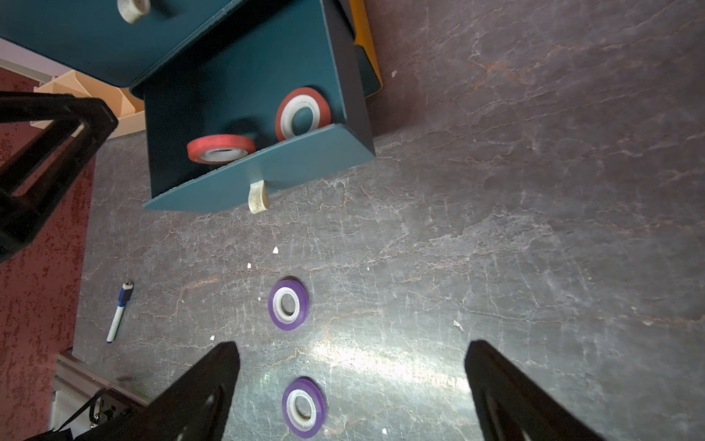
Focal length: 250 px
Euclidean distance to the purple roll at (304, 426) from fingertips - 250 millimeters.
